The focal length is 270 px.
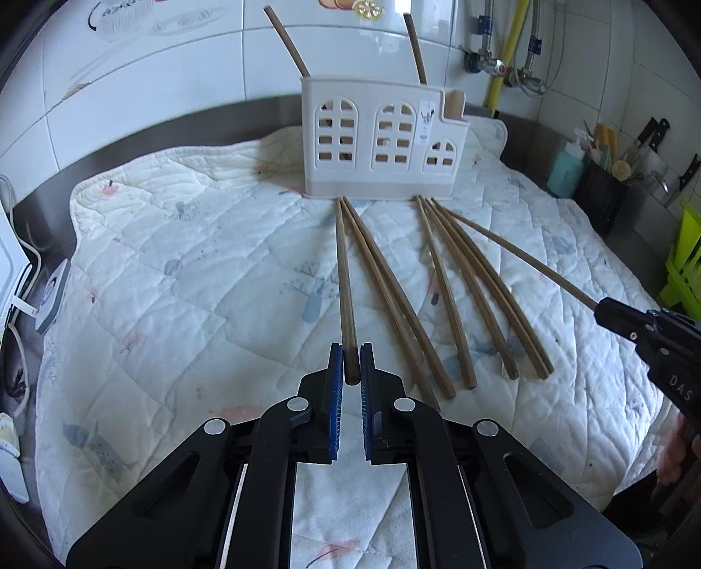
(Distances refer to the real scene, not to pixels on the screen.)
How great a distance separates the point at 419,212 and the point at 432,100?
0.13 metres

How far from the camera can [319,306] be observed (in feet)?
0.64

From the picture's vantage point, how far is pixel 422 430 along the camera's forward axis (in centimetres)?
6.7

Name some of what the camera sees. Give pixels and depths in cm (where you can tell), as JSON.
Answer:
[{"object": "white utensil holder", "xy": [386, 145], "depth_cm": 26.1}, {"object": "quilted cloth", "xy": [197, 263], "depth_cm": 21.8}, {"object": "teal bottle", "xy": [565, 169], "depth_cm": 38.2}, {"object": "green rack", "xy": [684, 263]}]

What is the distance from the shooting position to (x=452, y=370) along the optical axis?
162 mm

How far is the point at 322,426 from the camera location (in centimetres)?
7.2

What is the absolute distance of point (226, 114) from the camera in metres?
0.27

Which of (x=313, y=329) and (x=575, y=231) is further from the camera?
(x=575, y=231)

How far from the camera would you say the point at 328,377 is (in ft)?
0.31

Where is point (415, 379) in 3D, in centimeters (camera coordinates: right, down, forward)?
(3.9, 6.0, 15.8)

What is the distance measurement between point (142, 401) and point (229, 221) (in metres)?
0.20

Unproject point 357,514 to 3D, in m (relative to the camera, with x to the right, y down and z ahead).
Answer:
(0.002, 0.119, 0.100)

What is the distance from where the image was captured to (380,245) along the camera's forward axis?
0.25 m

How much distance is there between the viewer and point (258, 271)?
0.21m

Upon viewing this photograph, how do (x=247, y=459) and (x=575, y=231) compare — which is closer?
(x=247, y=459)

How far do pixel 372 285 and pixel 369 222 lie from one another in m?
0.09

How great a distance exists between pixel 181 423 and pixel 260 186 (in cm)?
29.0

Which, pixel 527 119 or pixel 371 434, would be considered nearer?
pixel 371 434
